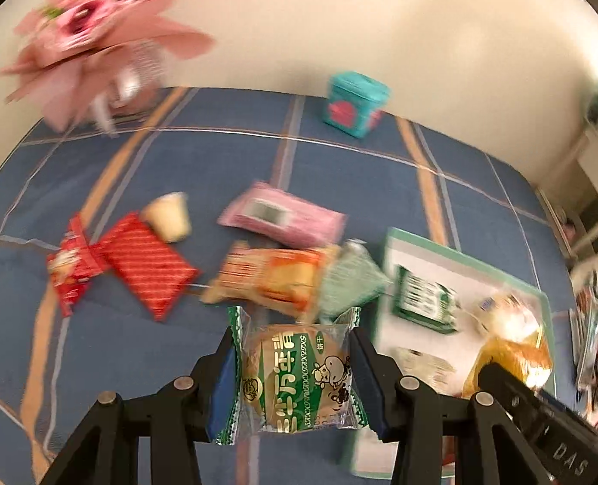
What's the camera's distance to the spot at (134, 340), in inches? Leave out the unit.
7.3
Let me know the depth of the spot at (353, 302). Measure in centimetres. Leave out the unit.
20.0
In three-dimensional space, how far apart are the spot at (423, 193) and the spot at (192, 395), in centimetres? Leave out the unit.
36.3
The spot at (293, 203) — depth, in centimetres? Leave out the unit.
24.8
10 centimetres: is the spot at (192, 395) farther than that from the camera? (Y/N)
N
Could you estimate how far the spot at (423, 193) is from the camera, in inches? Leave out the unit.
13.4
